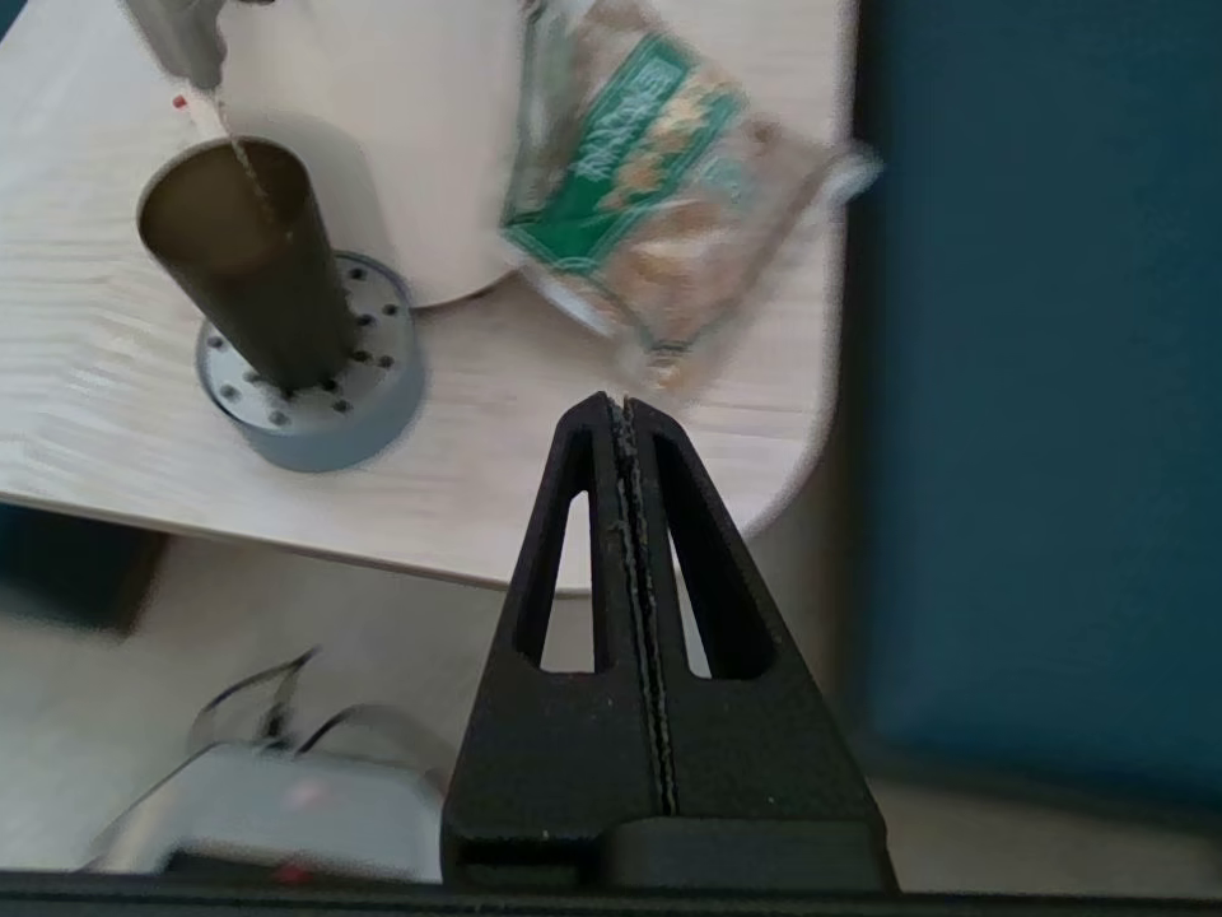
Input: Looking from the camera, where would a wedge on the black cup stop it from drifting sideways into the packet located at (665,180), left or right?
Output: right
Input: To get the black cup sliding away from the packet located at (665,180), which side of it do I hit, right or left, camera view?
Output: right
